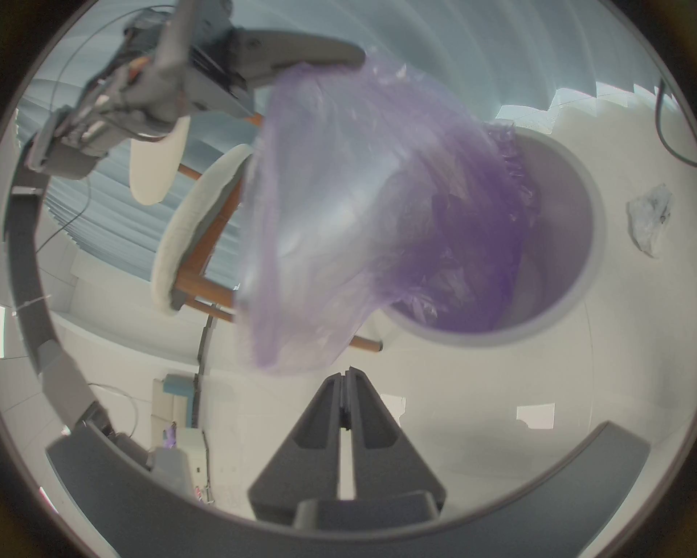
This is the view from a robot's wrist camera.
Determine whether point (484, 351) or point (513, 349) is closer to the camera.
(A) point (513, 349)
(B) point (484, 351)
(A)
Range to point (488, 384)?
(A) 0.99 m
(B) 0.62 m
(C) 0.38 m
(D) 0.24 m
(D)
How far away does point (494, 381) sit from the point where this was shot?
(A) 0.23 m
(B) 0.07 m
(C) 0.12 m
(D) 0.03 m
(A)
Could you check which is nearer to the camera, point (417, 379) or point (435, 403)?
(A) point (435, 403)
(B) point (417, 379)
(A)
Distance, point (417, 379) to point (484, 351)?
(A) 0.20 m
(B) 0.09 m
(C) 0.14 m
(C)
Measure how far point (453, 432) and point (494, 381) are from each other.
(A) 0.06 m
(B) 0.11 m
(B)
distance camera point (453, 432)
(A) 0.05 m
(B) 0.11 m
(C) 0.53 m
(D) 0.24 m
(D)
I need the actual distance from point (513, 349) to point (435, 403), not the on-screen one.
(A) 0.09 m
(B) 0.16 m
(B)
